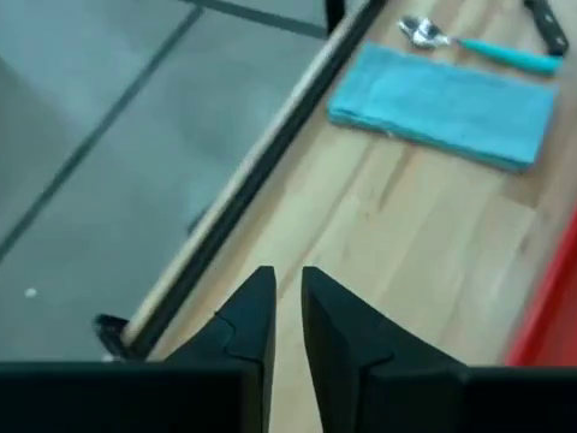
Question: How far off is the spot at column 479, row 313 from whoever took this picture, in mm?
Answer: Depth: 385 millimeters.

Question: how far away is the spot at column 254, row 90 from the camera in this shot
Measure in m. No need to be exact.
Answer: Looks like 1.68 meters.

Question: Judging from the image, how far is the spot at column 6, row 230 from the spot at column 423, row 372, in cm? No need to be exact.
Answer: Close to 203 centimeters.

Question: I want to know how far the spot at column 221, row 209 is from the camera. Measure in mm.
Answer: About 471 millimeters.

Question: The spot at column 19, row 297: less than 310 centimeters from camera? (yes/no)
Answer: yes

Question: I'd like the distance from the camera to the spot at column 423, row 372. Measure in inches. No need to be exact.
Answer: It's 2 inches away.

